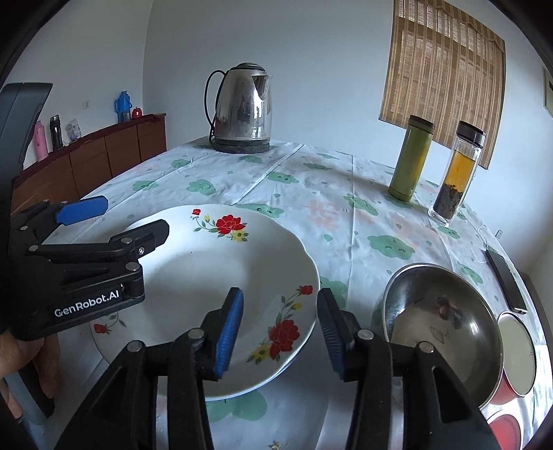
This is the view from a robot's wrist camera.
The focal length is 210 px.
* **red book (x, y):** not in the image
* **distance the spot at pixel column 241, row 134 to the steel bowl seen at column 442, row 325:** 543 mm
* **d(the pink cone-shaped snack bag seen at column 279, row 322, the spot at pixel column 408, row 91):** pink cone-shaped snack bag not found
